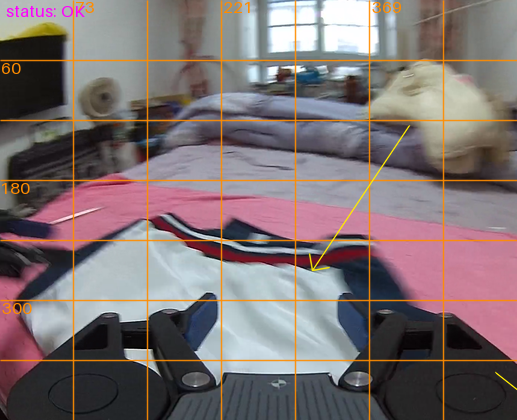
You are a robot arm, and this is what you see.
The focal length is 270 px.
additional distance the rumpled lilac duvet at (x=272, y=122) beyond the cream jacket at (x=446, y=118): 366 mm
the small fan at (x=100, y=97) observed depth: 1383 mm
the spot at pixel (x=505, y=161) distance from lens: 662 mm
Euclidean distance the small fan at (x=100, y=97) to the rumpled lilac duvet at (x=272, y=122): 1131 mm
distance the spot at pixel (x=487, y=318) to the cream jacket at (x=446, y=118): 654 mm
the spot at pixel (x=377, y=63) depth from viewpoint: 2082 mm
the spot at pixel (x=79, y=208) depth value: 589 mm
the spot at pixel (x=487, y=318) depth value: 234 mm
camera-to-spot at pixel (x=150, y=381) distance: 51 mm
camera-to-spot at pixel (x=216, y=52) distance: 2378 mm
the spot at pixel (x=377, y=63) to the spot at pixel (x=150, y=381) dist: 2680 mm
